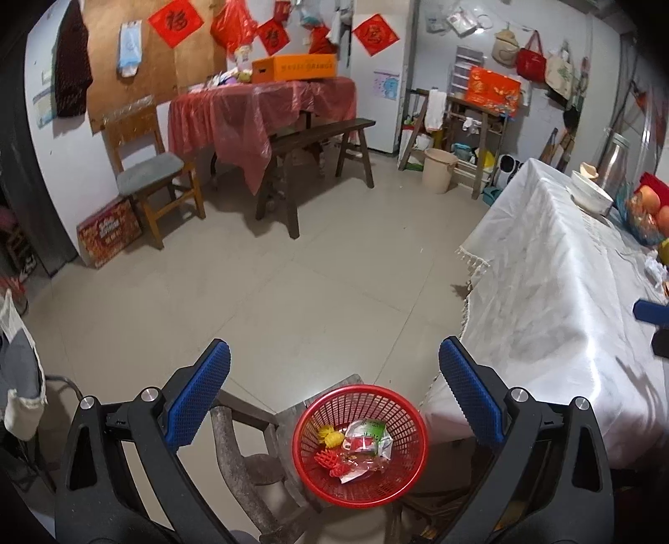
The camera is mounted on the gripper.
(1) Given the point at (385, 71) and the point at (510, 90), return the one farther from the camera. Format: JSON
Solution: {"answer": "point at (385, 71)"}
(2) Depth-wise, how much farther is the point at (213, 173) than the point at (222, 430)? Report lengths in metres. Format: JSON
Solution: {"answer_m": 1.37}
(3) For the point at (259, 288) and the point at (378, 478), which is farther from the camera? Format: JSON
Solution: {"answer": "point at (259, 288)"}
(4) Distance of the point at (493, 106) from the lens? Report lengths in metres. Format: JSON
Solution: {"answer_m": 1.41}
